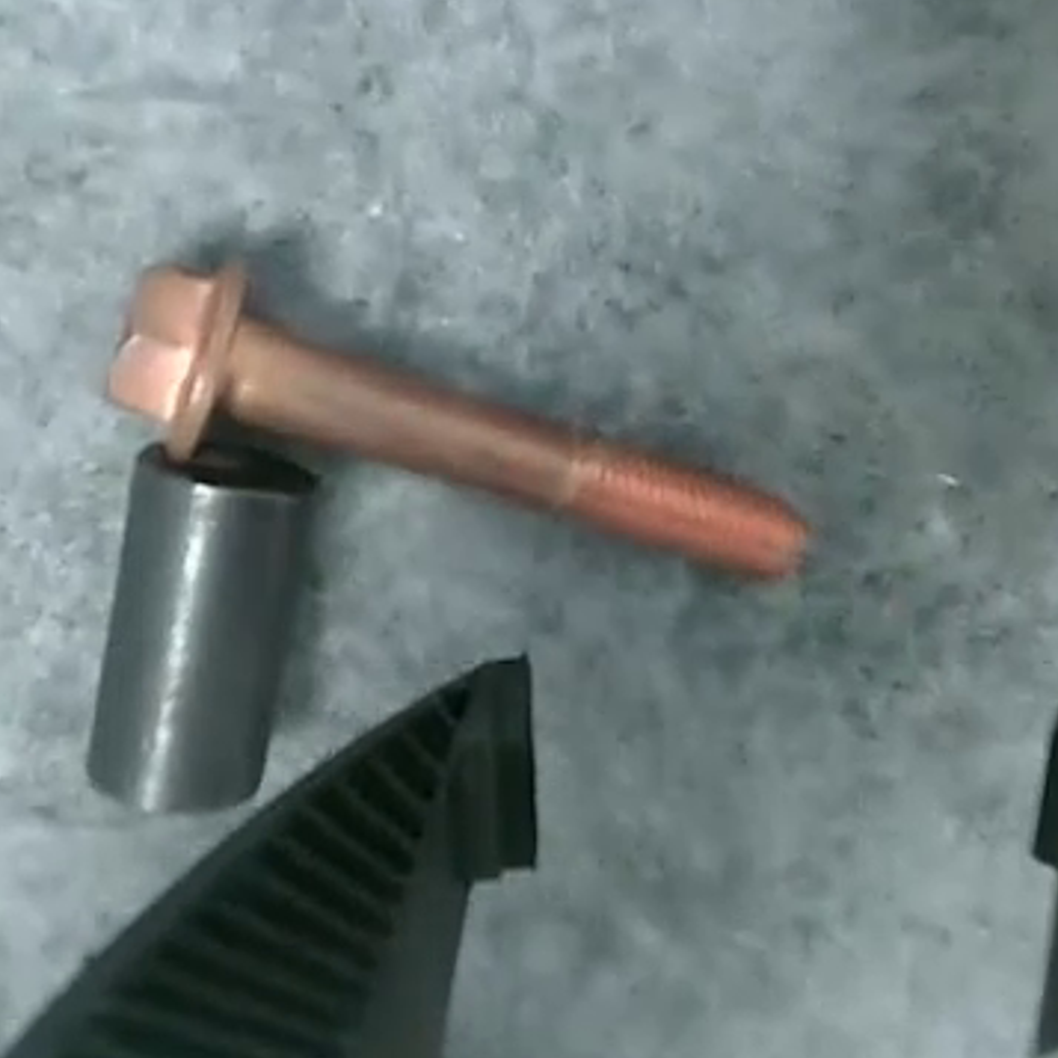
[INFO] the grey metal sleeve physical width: 0.018 meters
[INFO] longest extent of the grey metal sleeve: 0.036 meters
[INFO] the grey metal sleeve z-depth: 0.128 meters
